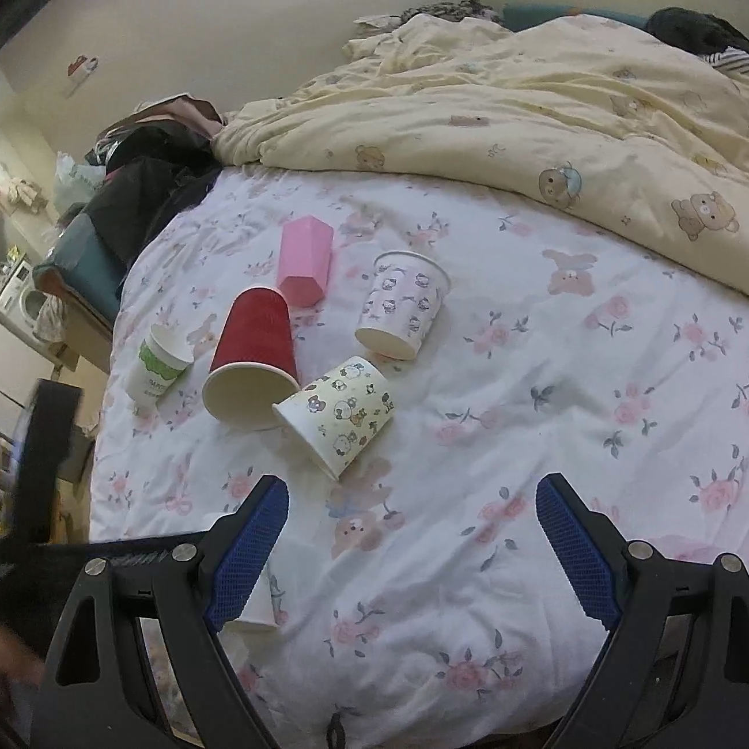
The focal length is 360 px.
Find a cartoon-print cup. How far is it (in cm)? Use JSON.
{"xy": [412, 284], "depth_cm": 27.1}
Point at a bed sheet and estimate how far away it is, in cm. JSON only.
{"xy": [431, 617], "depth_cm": 18.8}
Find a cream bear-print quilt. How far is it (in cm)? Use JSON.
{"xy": [597, 120], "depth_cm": 33.8}
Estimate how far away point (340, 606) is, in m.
0.201
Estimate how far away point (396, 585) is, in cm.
20.1
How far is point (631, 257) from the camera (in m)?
0.273
